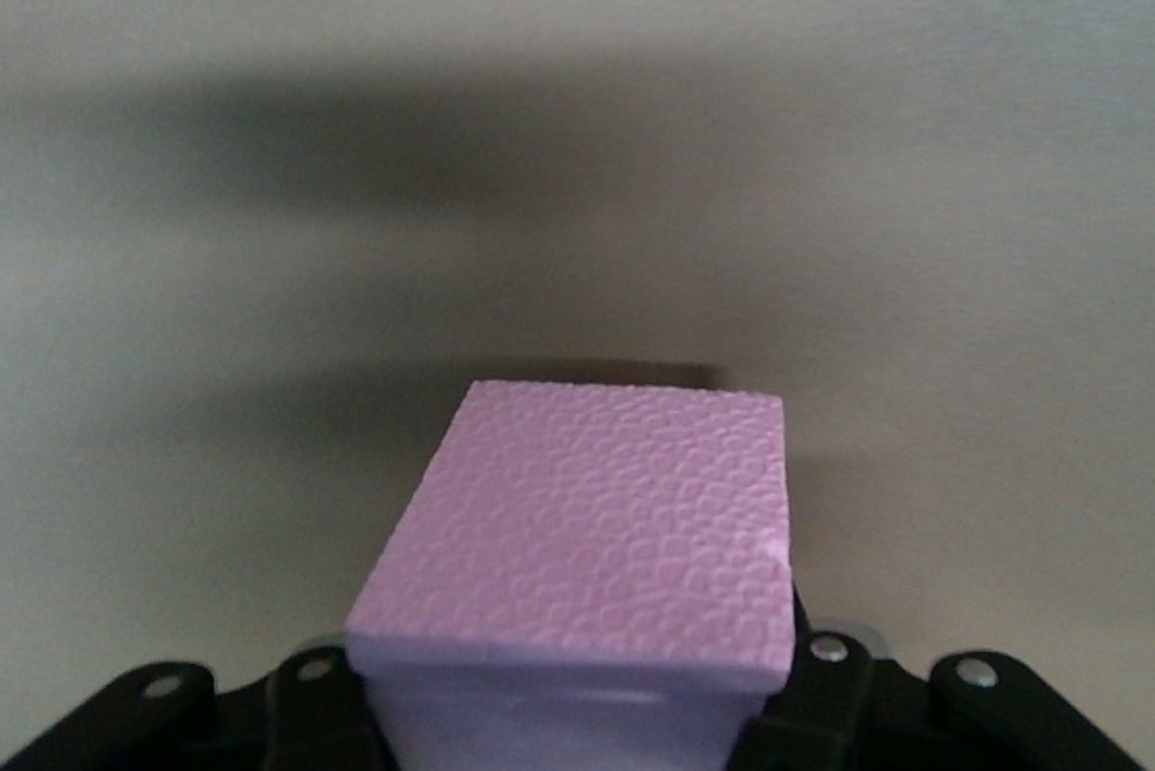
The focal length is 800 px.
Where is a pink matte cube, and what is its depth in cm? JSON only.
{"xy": [572, 609], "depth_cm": 10.6}
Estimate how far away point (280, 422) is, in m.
0.196
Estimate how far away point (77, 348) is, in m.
0.197
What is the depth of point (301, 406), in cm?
19.4
